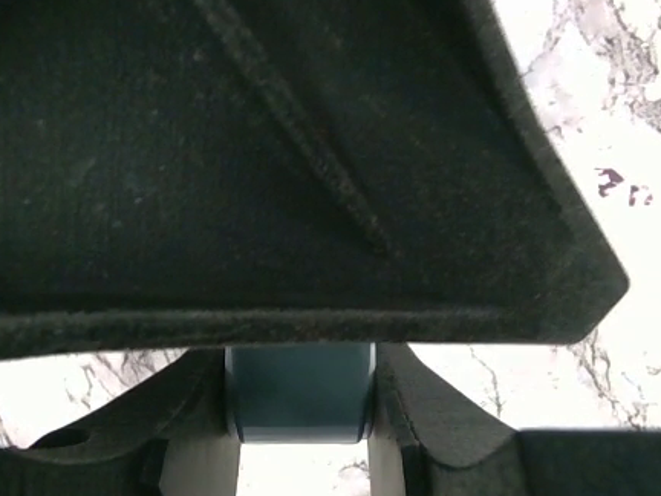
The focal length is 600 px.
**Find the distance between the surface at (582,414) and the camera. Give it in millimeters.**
222 mm

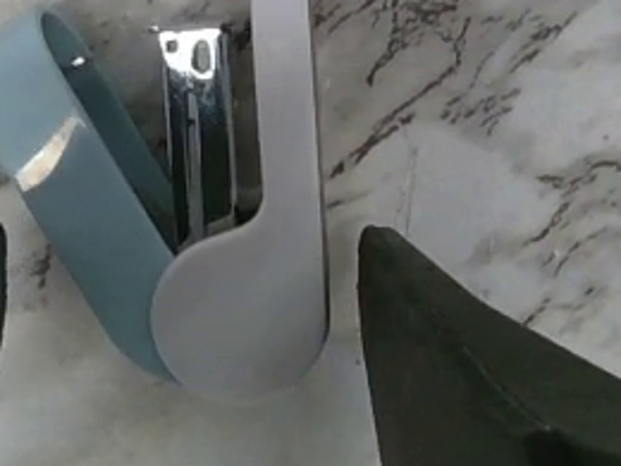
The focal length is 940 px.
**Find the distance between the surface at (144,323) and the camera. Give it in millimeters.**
142 mm

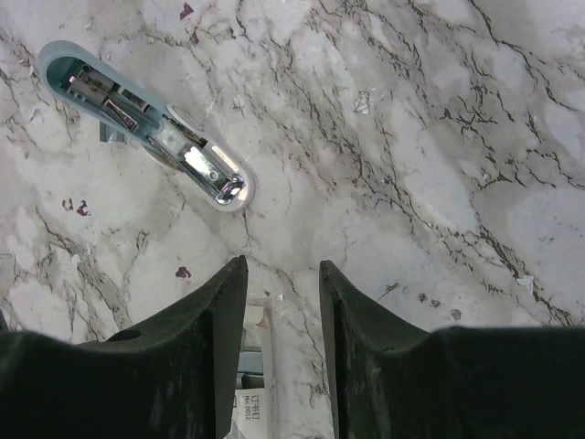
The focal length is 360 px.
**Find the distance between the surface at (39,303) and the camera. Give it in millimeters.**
239 mm

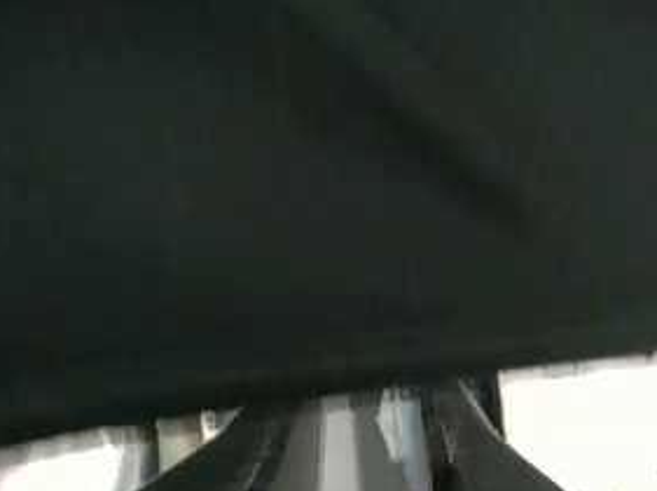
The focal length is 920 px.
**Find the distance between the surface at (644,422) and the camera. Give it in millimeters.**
274 mm

